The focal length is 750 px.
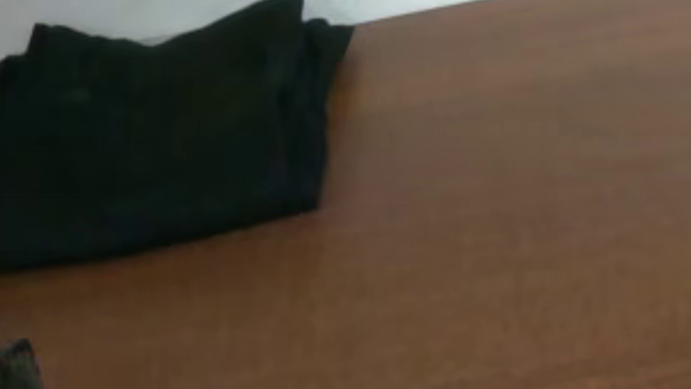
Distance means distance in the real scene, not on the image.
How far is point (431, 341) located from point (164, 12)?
416 mm

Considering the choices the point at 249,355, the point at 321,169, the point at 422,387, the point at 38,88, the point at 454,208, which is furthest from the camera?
the point at 38,88

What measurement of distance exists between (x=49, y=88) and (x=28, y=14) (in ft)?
0.368

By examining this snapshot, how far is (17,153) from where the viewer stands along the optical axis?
0.521 meters

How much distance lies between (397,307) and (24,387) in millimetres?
268

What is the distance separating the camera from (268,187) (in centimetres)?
43.4

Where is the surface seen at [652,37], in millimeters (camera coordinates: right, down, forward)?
(213, -108, 492)

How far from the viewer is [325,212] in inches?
16.85

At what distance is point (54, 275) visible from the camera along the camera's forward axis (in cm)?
44.6

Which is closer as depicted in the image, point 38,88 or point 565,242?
point 565,242

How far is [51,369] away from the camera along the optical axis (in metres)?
0.385

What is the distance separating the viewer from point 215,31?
604mm

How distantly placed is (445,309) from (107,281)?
194 millimetres

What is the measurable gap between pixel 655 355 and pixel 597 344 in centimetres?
2.3

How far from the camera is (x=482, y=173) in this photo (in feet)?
1.380

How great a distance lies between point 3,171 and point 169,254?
0.509 ft

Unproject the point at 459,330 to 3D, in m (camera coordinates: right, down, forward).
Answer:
(0.051, 0.059, 0.334)

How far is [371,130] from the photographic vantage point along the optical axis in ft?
1.596

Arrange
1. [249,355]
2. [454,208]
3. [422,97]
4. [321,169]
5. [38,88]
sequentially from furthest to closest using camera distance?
[38,88] → [422,97] → [321,169] → [454,208] → [249,355]

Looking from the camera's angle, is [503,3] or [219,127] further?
[503,3]

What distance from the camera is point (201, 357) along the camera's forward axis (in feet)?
1.190

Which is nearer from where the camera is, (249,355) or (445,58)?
(249,355)

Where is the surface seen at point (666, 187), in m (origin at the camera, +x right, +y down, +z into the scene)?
(0.165, -0.003, 0.372)
